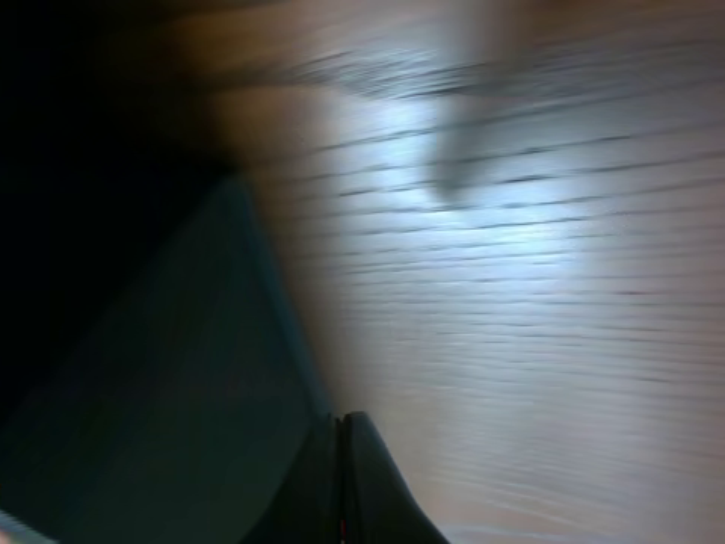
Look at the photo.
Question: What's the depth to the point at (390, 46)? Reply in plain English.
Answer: Along the camera's viewing axis, the point at (390, 46) is 3.2 inches out.

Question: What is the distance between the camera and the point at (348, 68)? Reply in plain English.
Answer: In this image, the depth of the point at (348, 68) is roughly 3.4 inches.

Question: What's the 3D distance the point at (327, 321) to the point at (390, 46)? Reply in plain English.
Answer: The actual distance between the point at (327, 321) and the point at (390, 46) is close to 3.3 inches.

